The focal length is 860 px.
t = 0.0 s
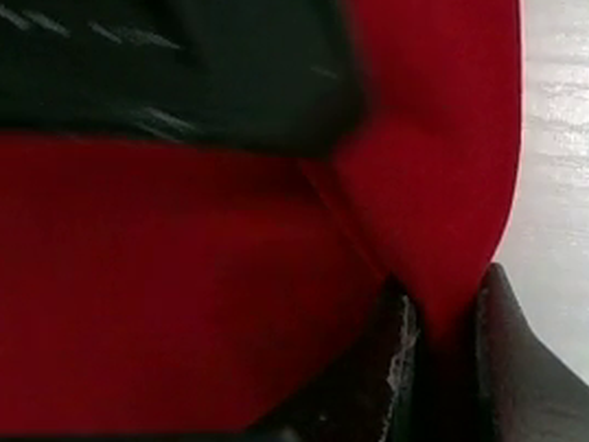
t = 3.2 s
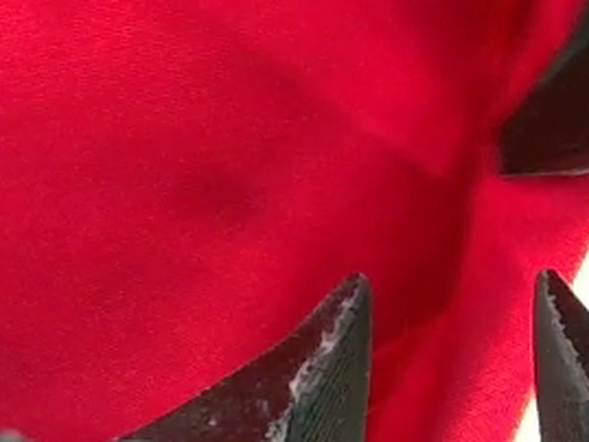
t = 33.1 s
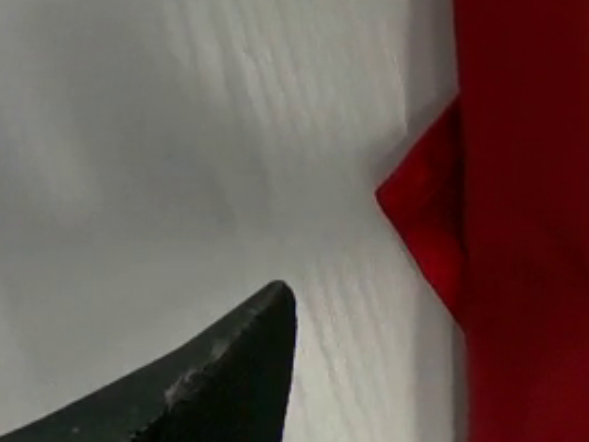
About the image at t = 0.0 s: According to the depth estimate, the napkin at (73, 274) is 164 millimetres from the camera.
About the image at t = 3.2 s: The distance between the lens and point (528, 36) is 179 millimetres.
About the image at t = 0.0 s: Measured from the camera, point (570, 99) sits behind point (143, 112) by 49 millimetres.
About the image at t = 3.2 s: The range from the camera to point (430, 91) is 176 millimetres.
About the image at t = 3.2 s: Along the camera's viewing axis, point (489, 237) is 171 millimetres out.
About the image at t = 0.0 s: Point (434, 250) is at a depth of 141 millimetres.
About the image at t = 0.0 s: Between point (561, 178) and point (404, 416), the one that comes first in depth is point (404, 416).
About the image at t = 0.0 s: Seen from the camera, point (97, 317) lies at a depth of 163 millimetres.
